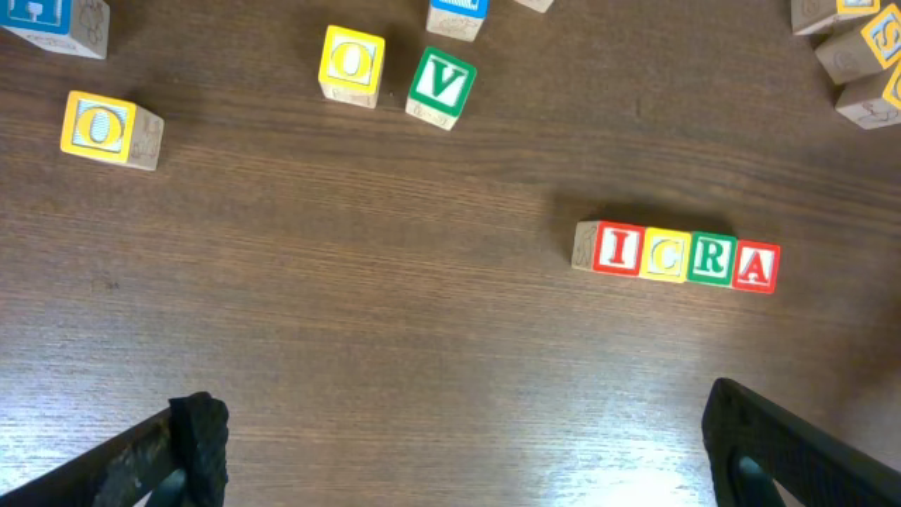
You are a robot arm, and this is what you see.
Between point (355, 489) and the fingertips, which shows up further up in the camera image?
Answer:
The fingertips.
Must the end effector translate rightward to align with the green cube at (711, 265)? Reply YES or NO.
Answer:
YES.
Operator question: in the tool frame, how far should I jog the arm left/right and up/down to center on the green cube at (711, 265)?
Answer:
Right 15.8 cm; down 5.4 cm.
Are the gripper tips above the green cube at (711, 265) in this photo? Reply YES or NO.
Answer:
NO.
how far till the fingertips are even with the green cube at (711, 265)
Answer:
17.3 cm.
